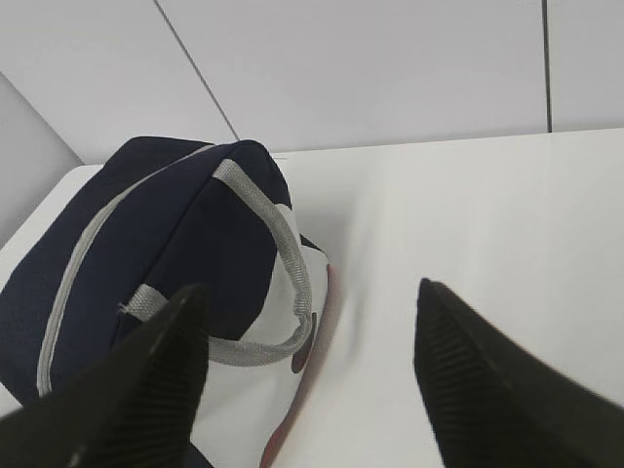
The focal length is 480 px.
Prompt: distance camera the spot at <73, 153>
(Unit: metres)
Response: 0.930 m

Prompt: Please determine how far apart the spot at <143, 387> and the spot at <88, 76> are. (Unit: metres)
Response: 0.776 m

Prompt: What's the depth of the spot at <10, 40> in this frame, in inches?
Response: 29.3 in

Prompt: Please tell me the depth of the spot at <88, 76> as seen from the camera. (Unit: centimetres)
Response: 74.2 cm

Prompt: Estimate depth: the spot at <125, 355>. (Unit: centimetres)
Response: 8.5 cm

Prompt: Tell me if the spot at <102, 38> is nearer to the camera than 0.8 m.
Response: yes

